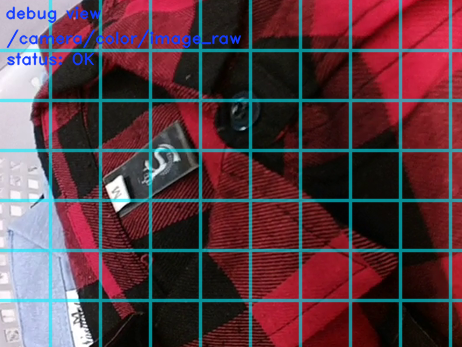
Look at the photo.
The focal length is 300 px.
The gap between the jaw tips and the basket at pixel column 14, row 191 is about 12.7 in.
